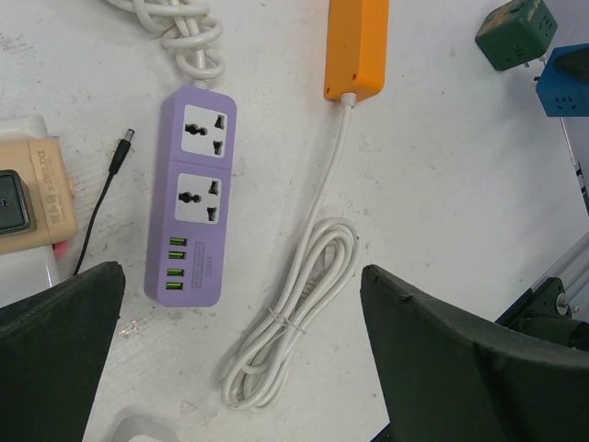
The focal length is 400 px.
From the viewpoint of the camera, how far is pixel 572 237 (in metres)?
0.613

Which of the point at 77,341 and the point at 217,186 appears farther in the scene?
the point at 217,186

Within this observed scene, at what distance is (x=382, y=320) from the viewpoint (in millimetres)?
127

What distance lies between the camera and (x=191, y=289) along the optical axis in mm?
280

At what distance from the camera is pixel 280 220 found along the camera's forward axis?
1.176 feet

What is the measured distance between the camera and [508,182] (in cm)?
53.6

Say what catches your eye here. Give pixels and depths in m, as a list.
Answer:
- purple power strip (193, 197): 0.283 m

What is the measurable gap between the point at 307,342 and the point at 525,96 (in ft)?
1.480

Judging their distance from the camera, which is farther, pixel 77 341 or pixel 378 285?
pixel 378 285

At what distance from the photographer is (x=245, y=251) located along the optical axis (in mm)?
339

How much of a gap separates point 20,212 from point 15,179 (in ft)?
0.045

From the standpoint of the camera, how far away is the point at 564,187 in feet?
1.988

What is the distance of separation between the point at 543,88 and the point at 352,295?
0.351m

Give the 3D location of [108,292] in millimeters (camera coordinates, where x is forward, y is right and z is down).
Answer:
(128, -63, 24)

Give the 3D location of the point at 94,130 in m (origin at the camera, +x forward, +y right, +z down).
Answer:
(0.278, -0.146, -0.067)

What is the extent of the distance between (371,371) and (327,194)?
0.183m

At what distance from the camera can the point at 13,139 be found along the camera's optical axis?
0.202m

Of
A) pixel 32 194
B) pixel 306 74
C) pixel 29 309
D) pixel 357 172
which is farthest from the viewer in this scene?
pixel 357 172
